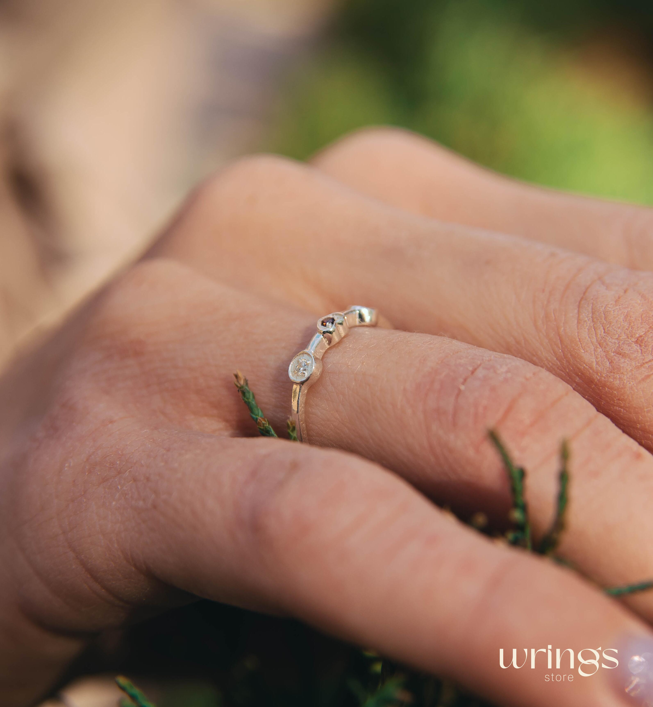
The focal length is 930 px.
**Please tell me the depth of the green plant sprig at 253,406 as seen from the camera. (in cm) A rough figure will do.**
About 12 cm

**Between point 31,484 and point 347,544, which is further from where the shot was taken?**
Point 31,484

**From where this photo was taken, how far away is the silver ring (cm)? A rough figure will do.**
About 12 cm

